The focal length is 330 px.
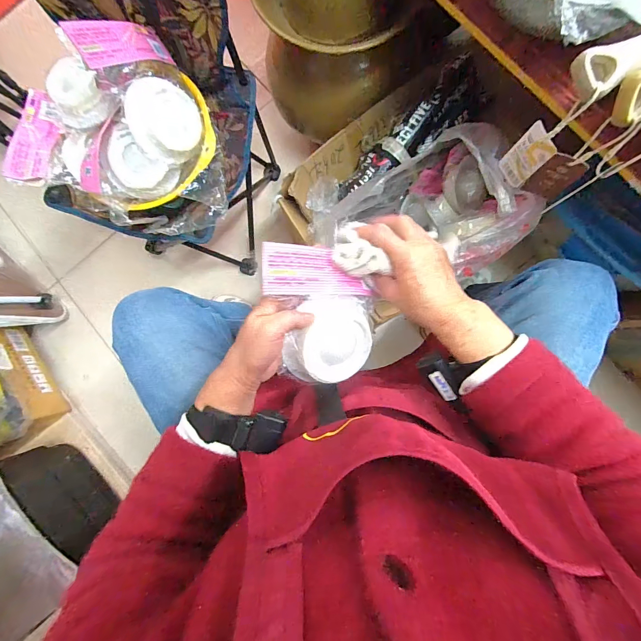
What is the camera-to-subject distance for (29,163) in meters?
0.518

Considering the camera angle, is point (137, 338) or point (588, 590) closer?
point (588, 590)

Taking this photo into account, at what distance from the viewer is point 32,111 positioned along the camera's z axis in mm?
542

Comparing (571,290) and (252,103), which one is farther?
(252,103)

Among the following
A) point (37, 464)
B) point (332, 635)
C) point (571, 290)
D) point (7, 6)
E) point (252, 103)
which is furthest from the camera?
point (7, 6)

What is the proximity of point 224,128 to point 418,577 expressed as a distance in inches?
28.64

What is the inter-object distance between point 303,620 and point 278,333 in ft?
0.743

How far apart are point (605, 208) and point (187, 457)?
80.5 cm

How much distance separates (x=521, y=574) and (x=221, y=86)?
2.436ft

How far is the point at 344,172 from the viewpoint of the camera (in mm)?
719

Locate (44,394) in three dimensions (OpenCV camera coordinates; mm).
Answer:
(-679, 181, 816)

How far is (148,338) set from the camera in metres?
0.421

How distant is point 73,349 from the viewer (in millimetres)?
912

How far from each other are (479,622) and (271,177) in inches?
37.64

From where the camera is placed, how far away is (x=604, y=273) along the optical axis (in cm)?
39.6

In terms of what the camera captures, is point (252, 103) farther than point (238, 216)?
No

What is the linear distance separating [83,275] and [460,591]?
113.7 centimetres

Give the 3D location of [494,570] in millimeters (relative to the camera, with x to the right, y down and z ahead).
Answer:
(87, 125, 165)

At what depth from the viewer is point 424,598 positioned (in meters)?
0.158

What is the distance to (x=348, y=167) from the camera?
71.7cm

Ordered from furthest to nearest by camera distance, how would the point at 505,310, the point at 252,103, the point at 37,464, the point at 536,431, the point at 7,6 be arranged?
the point at 7,6, the point at 37,464, the point at 252,103, the point at 505,310, the point at 536,431

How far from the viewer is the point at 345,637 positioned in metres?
0.141

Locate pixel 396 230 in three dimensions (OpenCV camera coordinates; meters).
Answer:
(0.081, -0.097, 0.356)
